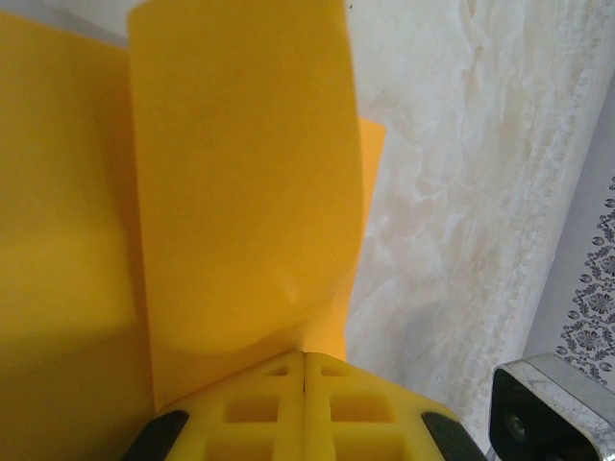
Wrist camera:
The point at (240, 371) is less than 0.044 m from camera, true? No
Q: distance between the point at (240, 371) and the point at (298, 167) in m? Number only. 0.044
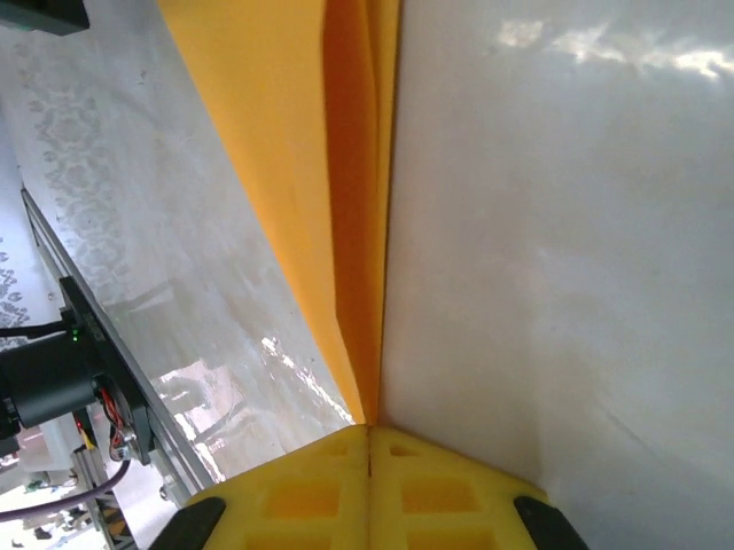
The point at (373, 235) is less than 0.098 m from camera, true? Yes
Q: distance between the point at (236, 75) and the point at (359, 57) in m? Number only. 0.038
